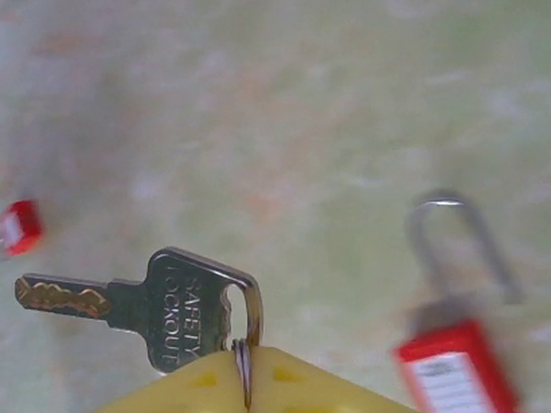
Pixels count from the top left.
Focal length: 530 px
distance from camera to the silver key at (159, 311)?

Around 4.6 inches.

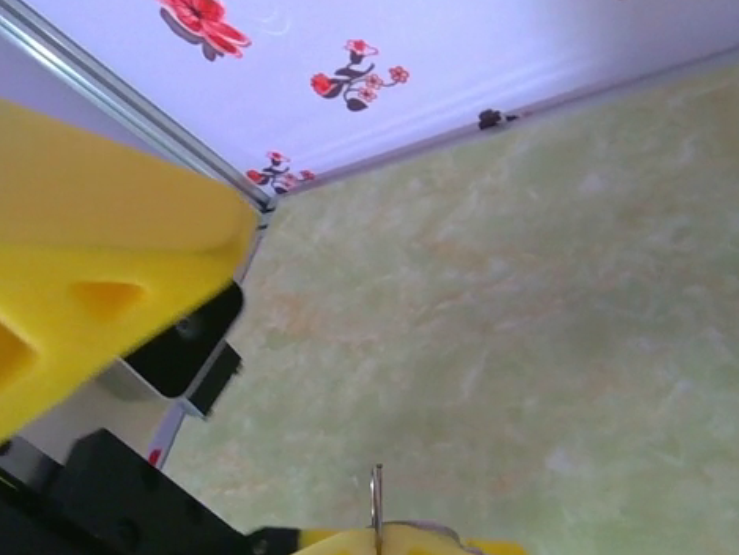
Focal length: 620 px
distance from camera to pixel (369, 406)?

Around 20.3 inches.

